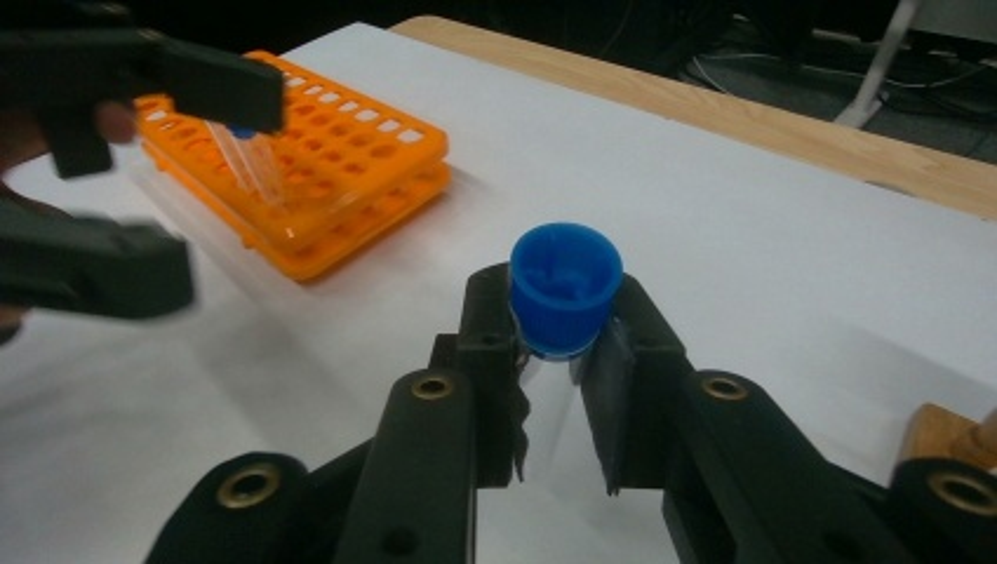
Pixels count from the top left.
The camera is 0.210m above the tabletop.
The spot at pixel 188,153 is 0.046m above the tabletop.
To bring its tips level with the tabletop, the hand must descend 0.121m.
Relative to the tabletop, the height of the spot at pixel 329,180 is 0.045m.
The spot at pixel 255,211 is 0.048m above the tabletop.
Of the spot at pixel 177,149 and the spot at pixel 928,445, the spot at pixel 928,445 is lower.
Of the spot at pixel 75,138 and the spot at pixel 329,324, the spot at pixel 75,138 is higher.
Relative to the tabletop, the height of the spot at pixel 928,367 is 0.000m.
